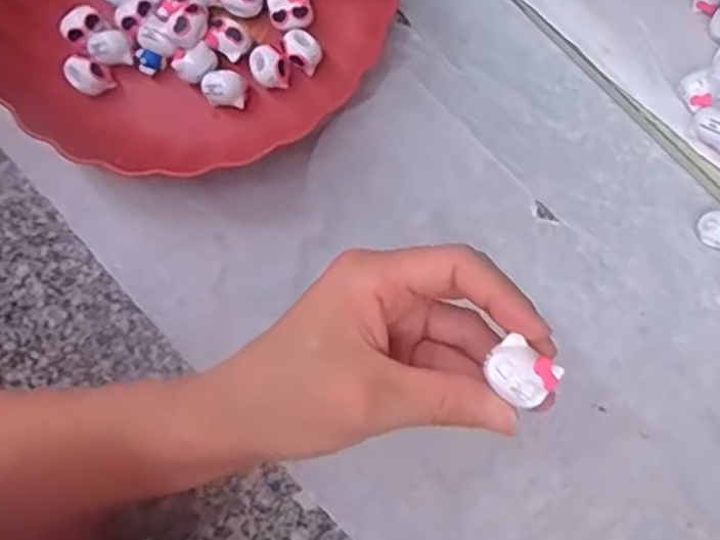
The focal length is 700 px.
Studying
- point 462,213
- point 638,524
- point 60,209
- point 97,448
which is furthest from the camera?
point 60,209

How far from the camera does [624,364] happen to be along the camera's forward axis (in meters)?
0.384

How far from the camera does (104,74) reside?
0.463 m

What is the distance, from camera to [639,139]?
1.356 ft

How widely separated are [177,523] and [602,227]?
291 mm

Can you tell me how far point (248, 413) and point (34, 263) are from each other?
259 mm

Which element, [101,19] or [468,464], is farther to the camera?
[101,19]

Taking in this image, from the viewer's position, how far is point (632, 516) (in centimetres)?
36.9

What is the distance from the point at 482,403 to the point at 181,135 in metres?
0.288

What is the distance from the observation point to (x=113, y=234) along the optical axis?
0.451m

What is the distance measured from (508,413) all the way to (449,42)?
0.273 m

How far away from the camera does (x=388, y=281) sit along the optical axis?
0.834 feet

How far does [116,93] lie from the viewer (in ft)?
1.550

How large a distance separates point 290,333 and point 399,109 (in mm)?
216

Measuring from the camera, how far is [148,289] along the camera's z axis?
0.439 metres

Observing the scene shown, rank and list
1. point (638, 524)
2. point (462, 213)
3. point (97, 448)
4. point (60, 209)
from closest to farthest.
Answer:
point (97, 448) < point (638, 524) < point (462, 213) < point (60, 209)

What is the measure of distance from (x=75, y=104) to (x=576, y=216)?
31.5 cm

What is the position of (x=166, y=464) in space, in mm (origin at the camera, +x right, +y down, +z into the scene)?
(-69, 71, 281)

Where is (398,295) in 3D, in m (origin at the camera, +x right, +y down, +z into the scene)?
(0.015, 0.009, 0.258)

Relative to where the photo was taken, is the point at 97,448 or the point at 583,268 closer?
the point at 97,448

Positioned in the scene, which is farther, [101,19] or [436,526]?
[101,19]

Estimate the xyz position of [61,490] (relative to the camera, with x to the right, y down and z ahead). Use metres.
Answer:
(-0.115, 0.087, 0.310)

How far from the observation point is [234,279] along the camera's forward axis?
1.421 feet
